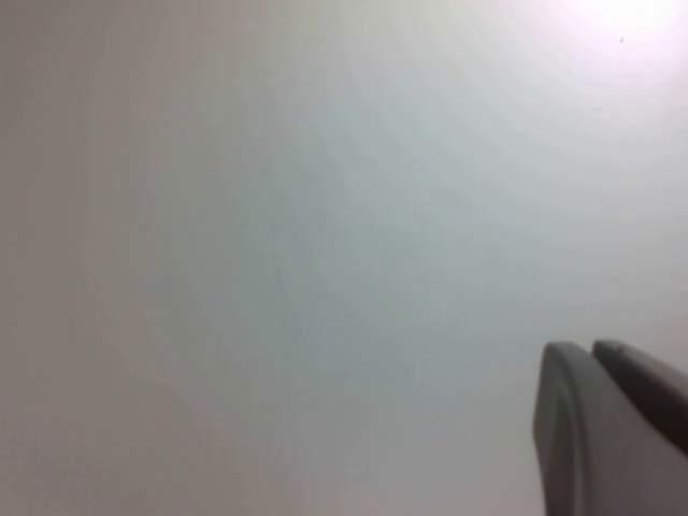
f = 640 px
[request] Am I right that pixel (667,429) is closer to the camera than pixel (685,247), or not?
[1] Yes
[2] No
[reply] 1
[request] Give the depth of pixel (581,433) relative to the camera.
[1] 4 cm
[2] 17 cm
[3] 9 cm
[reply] 3
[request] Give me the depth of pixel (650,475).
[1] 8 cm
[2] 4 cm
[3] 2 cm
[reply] 1
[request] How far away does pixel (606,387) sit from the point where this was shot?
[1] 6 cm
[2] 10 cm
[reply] 2
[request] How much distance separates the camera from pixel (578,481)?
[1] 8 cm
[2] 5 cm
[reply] 1
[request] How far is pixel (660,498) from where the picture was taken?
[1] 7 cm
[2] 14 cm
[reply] 1
